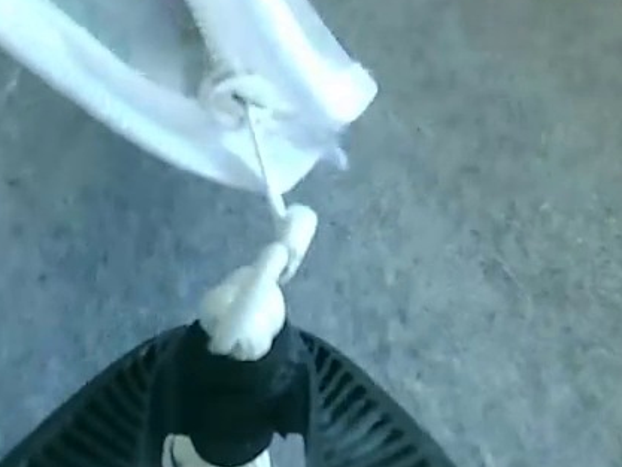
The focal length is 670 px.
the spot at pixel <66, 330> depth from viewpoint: 7.5 in
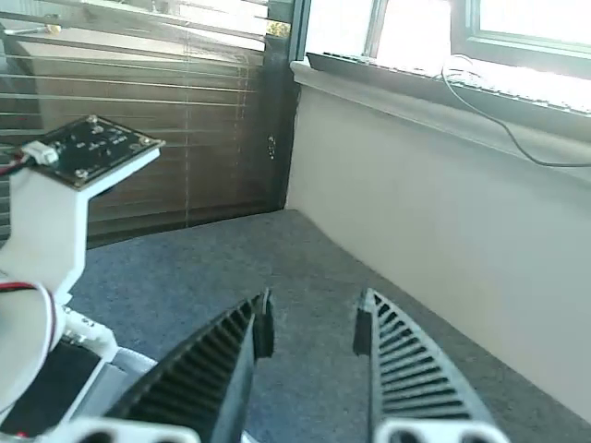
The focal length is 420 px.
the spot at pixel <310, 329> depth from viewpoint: 20.0 in
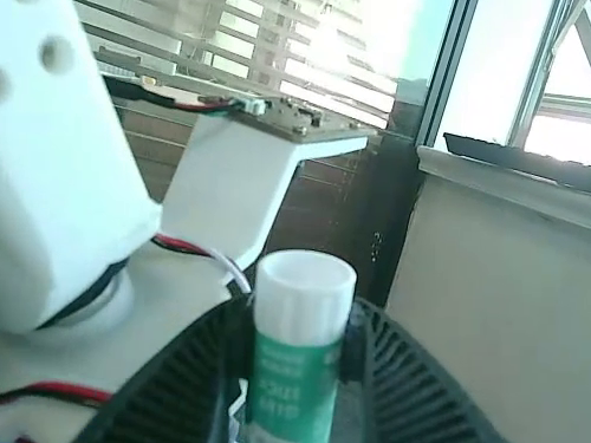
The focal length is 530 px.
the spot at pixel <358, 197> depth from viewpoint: 28.2 in
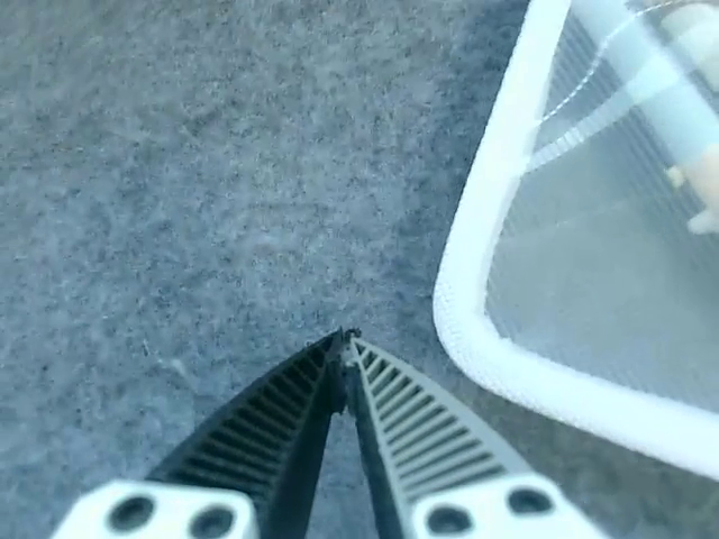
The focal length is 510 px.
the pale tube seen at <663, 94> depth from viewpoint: 5.4 in
